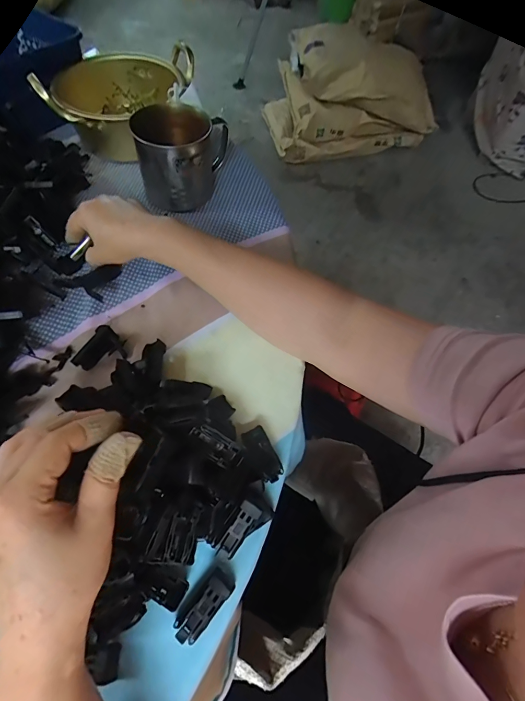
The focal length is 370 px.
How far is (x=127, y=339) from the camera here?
1.227ft

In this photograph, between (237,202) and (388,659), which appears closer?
(388,659)

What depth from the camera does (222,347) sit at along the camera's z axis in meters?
0.376

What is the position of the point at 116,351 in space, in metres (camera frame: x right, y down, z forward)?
(-0.146, 0.001, 0.365)

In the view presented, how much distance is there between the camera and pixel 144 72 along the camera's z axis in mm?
570

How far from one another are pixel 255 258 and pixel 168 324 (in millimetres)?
114

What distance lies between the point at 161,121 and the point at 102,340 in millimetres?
283

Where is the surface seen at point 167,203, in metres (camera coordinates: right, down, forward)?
(-0.123, -0.191, 0.477)

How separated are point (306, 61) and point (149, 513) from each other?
6.556ft

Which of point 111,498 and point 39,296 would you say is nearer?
point 111,498

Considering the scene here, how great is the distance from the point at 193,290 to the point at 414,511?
0.296 metres

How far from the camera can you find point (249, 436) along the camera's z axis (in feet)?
1.073

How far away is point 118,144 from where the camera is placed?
1.679ft

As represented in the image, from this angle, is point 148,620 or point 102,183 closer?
point 148,620

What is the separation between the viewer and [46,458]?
193mm

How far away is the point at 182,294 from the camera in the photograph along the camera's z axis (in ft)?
1.313

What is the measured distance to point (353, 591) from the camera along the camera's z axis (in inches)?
11.57

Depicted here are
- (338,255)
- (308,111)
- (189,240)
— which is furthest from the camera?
(308,111)

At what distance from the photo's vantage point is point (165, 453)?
0.861ft

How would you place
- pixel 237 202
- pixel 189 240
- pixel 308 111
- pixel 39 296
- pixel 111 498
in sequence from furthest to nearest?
pixel 308 111, pixel 237 202, pixel 39 296, pixel 189 240, pixel 111 498

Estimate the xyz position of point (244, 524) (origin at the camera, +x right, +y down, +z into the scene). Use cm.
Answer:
(-1.4, 13.0, 27.5)

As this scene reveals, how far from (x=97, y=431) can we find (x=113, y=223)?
0.744 feet

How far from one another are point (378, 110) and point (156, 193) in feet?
6.064
